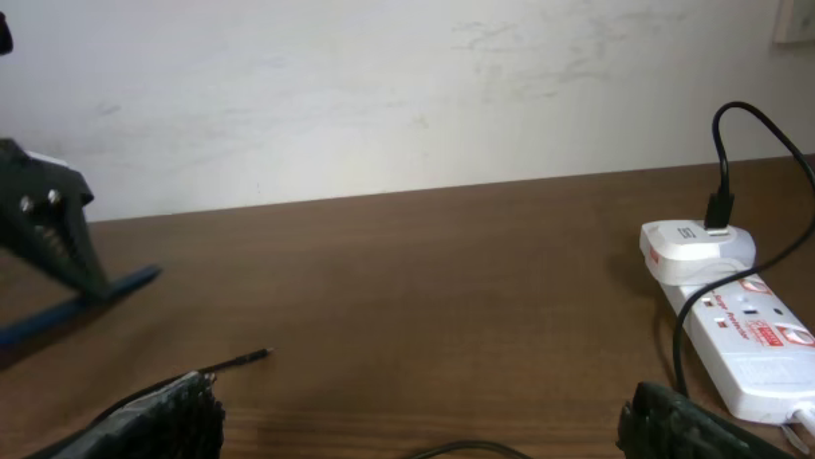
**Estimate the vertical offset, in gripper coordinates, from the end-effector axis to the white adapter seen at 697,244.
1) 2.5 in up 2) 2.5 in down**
2

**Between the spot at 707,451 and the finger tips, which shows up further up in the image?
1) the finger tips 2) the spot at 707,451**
1

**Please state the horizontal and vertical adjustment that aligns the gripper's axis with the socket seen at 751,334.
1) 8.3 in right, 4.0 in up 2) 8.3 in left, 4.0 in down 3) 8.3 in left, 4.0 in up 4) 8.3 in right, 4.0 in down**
4

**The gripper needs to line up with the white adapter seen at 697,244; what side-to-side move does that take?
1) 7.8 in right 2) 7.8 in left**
1

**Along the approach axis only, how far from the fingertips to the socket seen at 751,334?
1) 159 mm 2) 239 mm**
1

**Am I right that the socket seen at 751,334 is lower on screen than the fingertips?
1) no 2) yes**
1

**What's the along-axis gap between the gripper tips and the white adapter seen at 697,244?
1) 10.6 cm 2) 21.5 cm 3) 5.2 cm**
2

